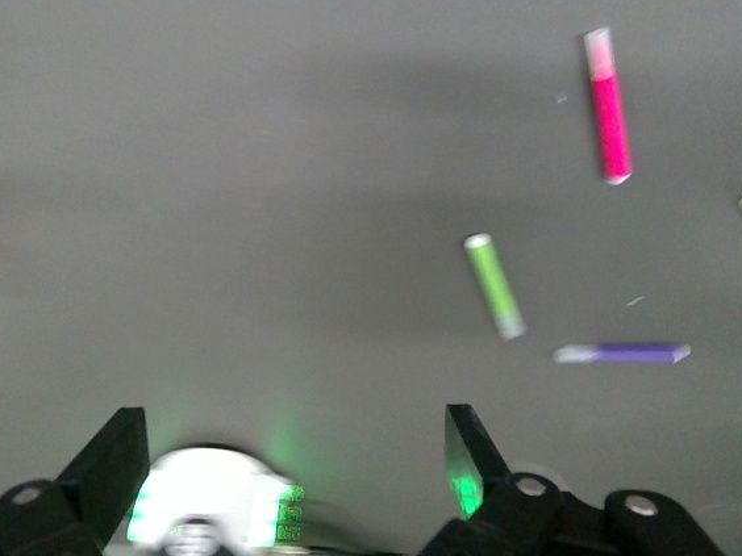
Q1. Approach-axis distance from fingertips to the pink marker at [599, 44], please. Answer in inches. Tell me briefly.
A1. Around 9.3 in forward.

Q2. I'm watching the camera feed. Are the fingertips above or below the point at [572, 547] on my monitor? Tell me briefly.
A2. The fingertips appear above the point at [572, 547] in the shot.

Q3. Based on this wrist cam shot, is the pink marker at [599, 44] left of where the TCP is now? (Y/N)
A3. N

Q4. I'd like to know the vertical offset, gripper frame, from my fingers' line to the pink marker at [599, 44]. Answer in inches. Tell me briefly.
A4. Approximately 7.7 in up.

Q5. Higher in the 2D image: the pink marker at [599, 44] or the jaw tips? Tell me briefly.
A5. The pink marker at [599, 44] is higher in the 2D image.

